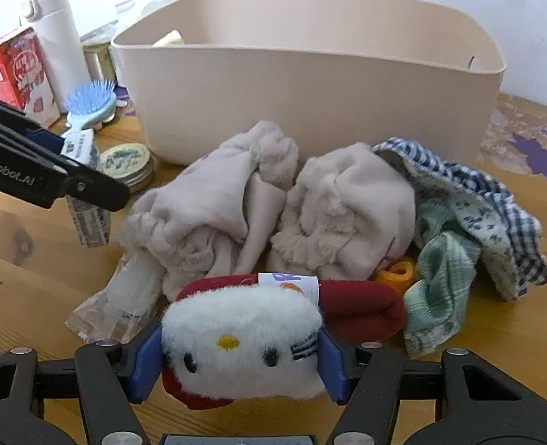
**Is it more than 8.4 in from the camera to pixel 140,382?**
No.

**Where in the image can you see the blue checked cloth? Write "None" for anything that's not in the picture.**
469,188

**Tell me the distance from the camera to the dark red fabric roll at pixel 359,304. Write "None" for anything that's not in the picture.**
6 in.

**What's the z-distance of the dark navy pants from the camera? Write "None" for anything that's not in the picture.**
None

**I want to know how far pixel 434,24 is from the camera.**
13 in.

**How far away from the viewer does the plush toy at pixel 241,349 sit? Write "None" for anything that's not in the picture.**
4 in.

